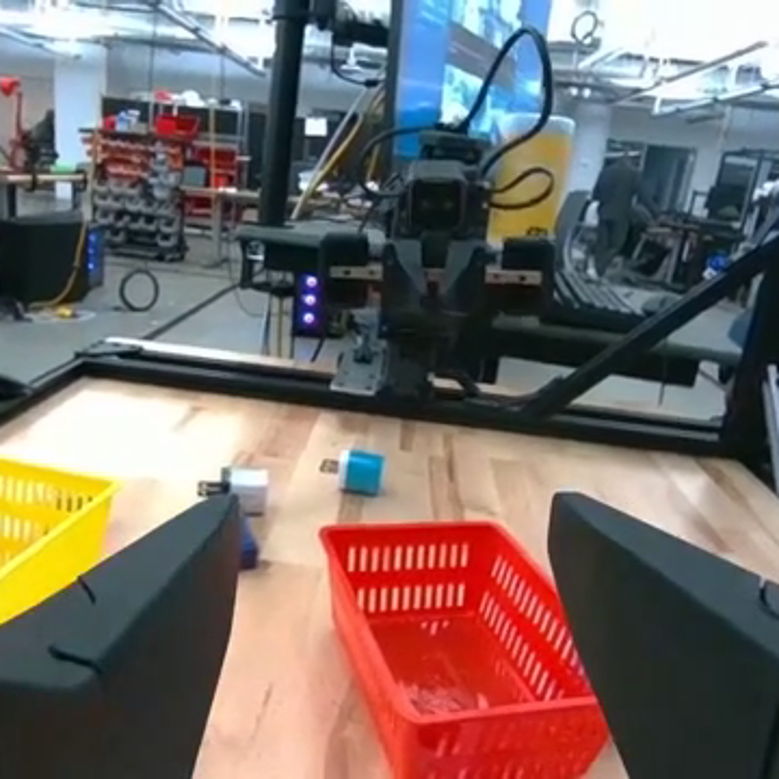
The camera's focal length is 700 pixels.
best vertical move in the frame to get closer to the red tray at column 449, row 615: down
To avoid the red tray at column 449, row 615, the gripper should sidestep left.
